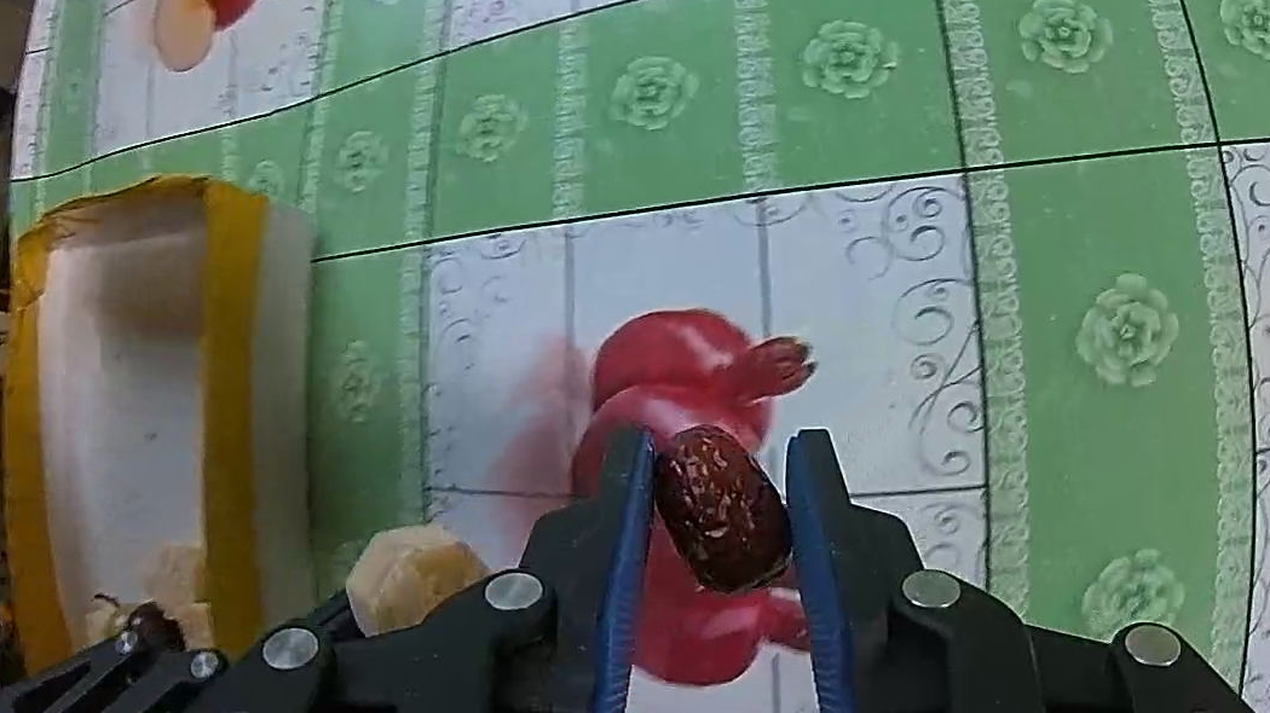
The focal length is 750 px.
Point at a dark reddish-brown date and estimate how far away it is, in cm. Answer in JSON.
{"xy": [720, 521], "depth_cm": 10.9}
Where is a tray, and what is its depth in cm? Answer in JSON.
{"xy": [235, 394], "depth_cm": 16.7}
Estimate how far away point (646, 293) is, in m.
0.17
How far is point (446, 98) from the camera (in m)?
0.20
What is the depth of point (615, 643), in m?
0.07
